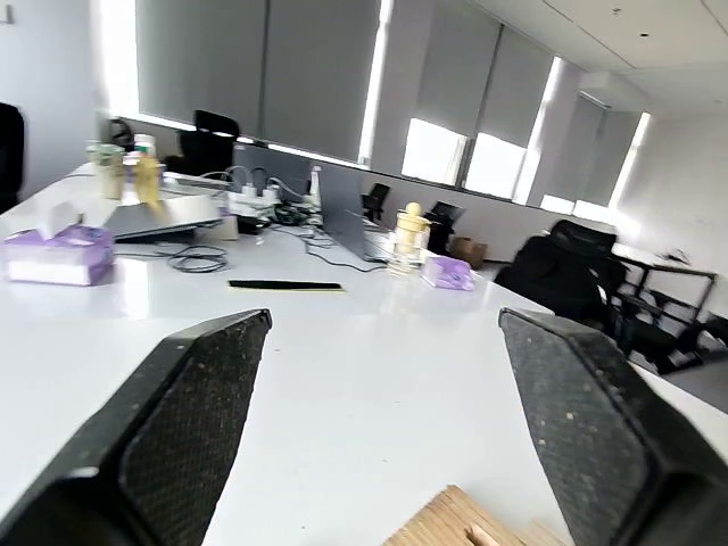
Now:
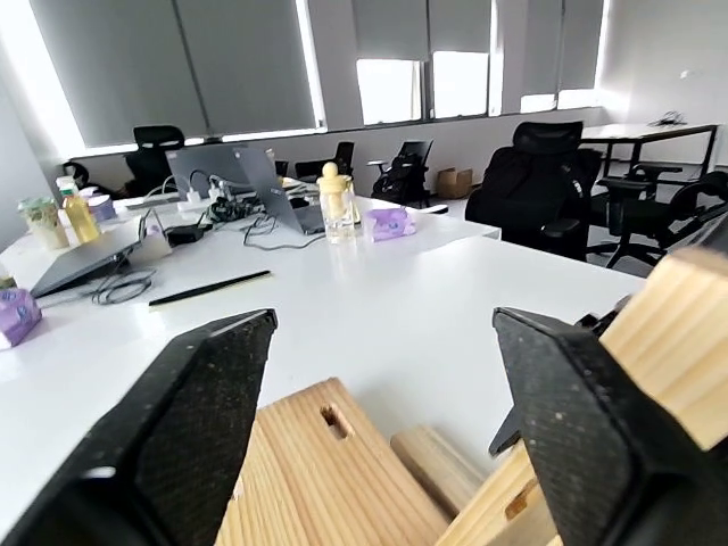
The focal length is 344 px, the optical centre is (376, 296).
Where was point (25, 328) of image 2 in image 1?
[102, 270]
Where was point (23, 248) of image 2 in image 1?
[72, 188]
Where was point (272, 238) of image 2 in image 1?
[333, 254]
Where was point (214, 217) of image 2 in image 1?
[273, 217]
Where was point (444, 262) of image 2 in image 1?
hidden
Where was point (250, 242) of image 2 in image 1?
[313, 252]
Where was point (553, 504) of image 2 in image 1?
on the gripper
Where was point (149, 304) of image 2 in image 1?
[228, 283]
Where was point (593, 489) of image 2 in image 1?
on the gripper
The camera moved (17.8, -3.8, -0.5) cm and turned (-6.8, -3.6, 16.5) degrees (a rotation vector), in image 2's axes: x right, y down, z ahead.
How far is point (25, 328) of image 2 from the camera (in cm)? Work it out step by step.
In image 1: (102, 270)
Lens distortion: small
Without the rotation = (102, 270) rotated by (6.8, 3.6, -16.5) degrees = (133, 304)
Disparity in x = 133 - 25 = 108 px
Pixels from centre = 133 - 376 = -243 px
Depth = (focal length × move right - pixels from centre × move ahead) / disparity = (344 × 17.8 - (-243) × (-0.5)) / 108 = (6123.2 - 121.5) / 108 = 6001.7 / 108 = 55.6 cm
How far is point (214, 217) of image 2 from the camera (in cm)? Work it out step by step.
In image 1: (273, 217)
Lens distortion: small
Without the rotation = (273, 217) rotated by (6.8, 3.6, -16.5) degrees = (269, 205)
Disparity in x = 269 - 214 = 55 px
Pixels from centre = 269 - 376 = -107 px
Depth = (focal length × move right - pixels from centre × move ahead) / disparity = (344 × 17.8 - (-107) × (-0.5)) / 55 = (6123.2 - 53.5) / 55 = 6069.7 / 55 = 110.4 cm
